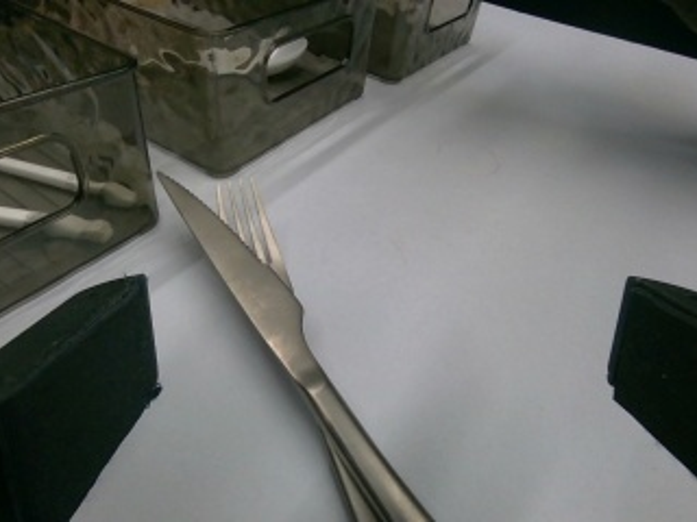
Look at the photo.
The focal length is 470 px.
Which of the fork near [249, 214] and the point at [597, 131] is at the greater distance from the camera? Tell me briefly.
The point at [597, 131] is further away.
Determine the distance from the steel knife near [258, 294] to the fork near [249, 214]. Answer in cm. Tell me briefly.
Around 6.9 centimetres, point to point.
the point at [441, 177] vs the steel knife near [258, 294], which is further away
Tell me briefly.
The point at [441, 177] sits farther back.
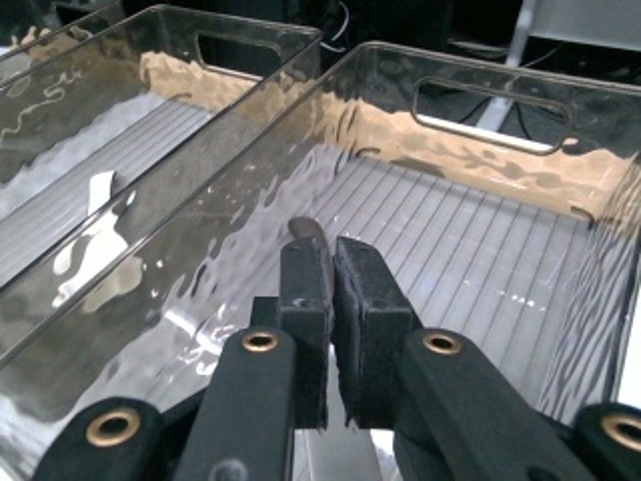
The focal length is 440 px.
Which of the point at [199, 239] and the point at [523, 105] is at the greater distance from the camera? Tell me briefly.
The point at [523, 105] is further away.
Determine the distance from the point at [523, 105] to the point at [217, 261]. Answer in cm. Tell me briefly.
Around 163.4 centimetres, point to point.
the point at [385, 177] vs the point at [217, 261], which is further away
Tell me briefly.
The point at [385, 177] sits farther back.
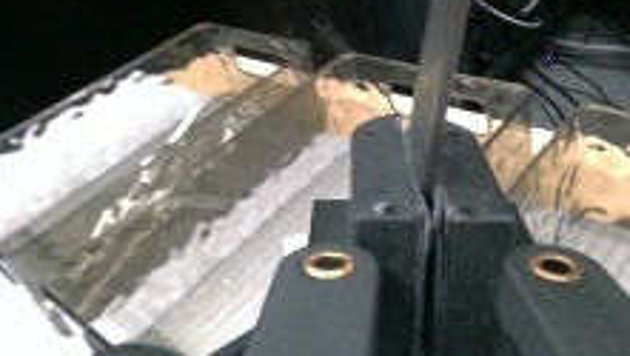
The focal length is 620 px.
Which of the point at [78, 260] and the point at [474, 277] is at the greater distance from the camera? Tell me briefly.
The point at [78, 260] is further away.
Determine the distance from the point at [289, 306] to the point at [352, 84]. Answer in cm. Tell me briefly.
Around 41.5 centimetres, point to point.
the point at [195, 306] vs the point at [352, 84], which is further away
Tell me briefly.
The point at [352, 84] sits farther back.
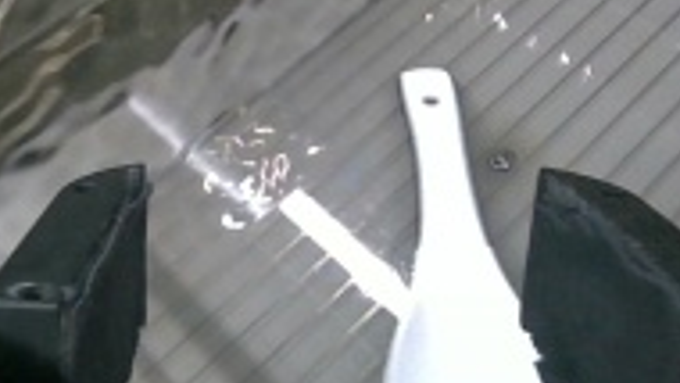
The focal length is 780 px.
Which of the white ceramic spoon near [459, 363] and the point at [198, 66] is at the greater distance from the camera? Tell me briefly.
The point at [198, 66] is further away.
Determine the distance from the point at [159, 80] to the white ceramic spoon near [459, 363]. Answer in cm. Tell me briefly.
Around 12.0 centimetres, point to point.
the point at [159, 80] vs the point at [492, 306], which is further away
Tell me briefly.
The point at [159, 80] sits farther back.
